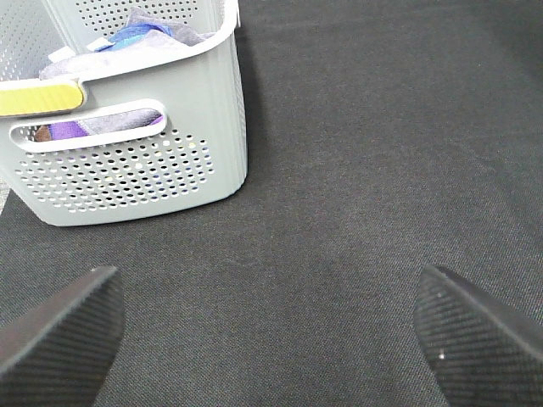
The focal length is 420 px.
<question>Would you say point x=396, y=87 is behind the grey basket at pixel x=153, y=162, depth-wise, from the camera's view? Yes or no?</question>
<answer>yes</answer>
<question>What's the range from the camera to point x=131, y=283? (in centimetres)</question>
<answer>~38.6 centimetres</answer>
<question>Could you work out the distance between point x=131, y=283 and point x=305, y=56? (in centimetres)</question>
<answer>~38.4 centimetres</answer>
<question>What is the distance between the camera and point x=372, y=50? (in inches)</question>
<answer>~23.1 inches</answer>
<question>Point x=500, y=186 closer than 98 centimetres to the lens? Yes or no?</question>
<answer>yes</answer>
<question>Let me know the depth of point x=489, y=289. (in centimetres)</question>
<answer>~35.5 centimetres</answer>
